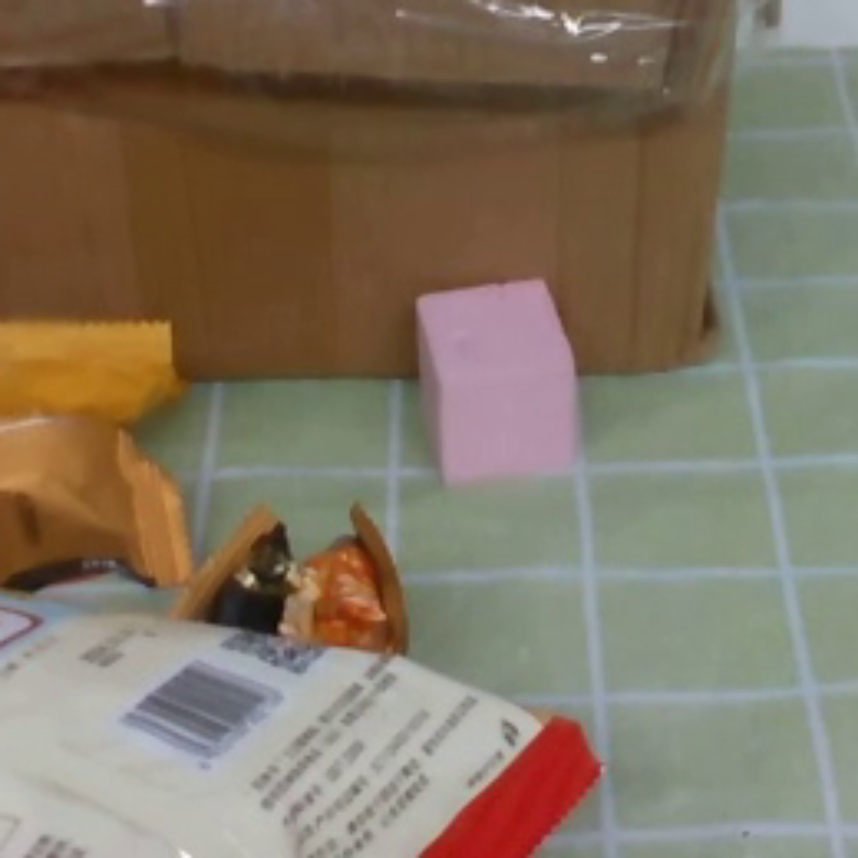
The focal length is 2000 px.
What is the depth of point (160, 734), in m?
0.359
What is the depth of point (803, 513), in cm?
51.6
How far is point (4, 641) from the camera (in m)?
0.373
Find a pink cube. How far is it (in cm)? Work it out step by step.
Pixel: (493, 351)
Edges: (488, 289), (511, 476)
Apparent span = √((511 - 488)² + (476 - 289)²) = 188 px
Physical span ≈ 5.0 cm
Distance = focal length × physical span / apparent span = 2000 × 5.0 / 188 = 53.2 cm
